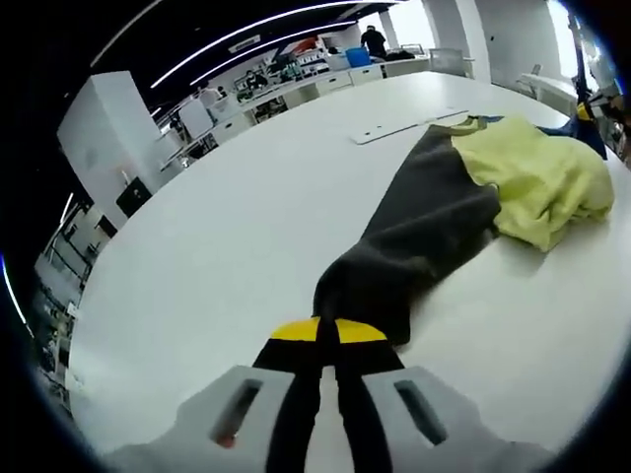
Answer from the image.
Need the farther of the point at (251,121) and the point at (342,143) from the camera.

the point at (251,121)

If I'm looking through this camera, how far away is the white table at (227,227), in m?

0.293 metres

please estimate depth for the point at (210,337)
Give it in m.

0.174 metres

In this picture, how far from the camera is the flat white template strip at (399,128), in m?

0.330 metres

I'd like the distance from the camera to the point at (445,94). Give it in m.

0.429 metres

How distant is the flat white template strip at (399,128) from the white table at (227,227), in m?

0.340 metres

The point at (225,78) and the point at (249,155): which one is nearer to the camera?

the point at (249,155)

For this image, determine the depth of the point at (495,245). Give it in m.

0.139 metres

